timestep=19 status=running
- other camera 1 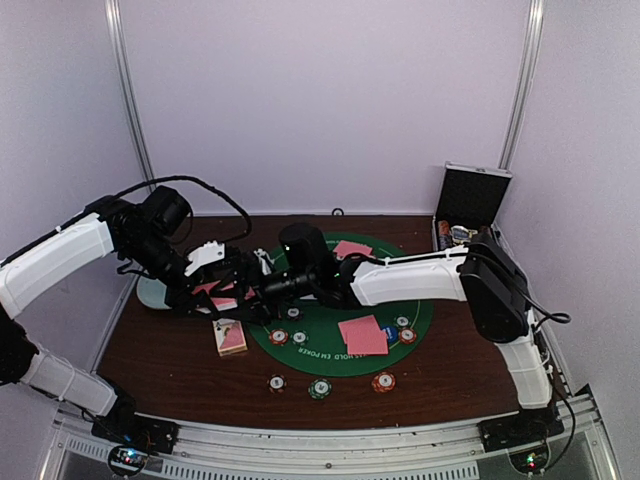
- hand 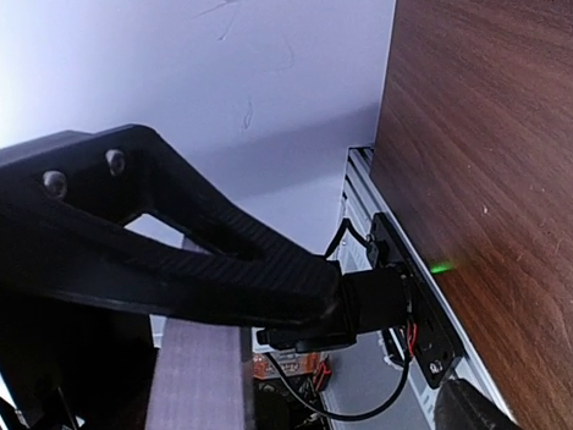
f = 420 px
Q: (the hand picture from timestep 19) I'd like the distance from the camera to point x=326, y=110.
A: 504 mm
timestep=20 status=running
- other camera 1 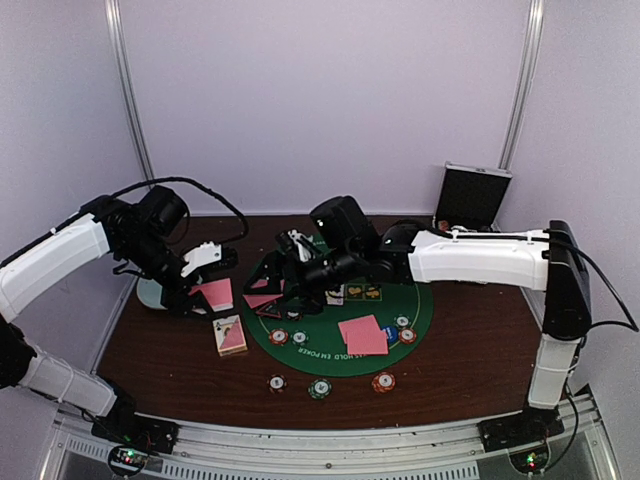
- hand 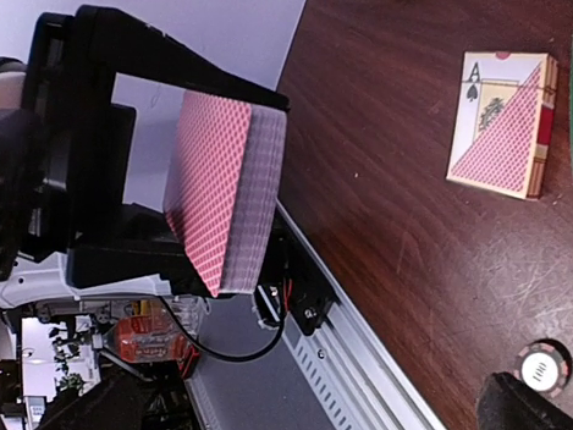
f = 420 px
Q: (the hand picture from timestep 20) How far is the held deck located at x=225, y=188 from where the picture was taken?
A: 125 mm
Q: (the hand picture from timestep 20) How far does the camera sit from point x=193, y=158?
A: 151 mm
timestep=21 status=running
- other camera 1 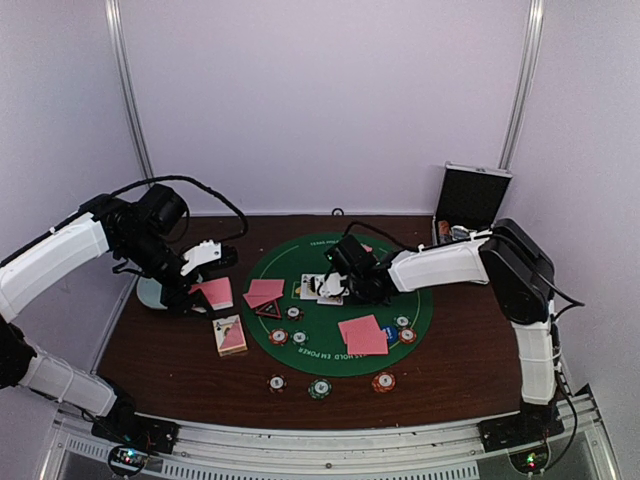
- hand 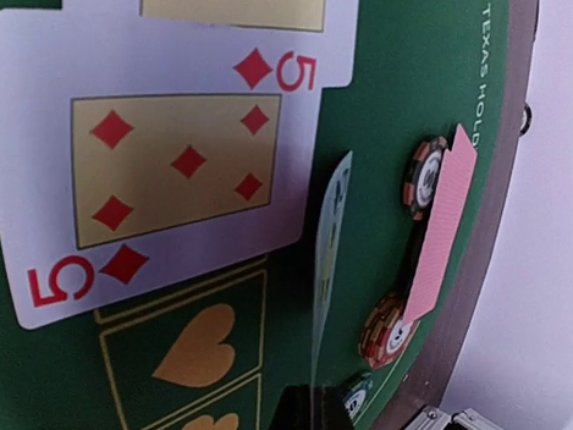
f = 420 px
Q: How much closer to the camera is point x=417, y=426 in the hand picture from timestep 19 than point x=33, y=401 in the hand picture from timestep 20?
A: 2384 mm
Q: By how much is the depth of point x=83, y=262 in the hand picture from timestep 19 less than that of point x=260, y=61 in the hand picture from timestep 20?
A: 484 mm
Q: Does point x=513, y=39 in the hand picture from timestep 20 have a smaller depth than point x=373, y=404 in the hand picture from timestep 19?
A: yes
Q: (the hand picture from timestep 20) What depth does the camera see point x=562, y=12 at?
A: 202 mm
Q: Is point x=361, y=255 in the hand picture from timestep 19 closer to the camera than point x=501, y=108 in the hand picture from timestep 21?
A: no
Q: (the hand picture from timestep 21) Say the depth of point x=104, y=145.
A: 77 mm
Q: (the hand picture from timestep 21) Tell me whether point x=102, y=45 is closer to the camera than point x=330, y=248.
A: yes
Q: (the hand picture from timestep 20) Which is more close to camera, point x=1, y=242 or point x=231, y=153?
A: point x=1, y=242
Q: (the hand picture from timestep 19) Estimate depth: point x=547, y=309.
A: 218 mm
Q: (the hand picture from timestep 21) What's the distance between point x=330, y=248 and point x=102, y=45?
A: 98 mm
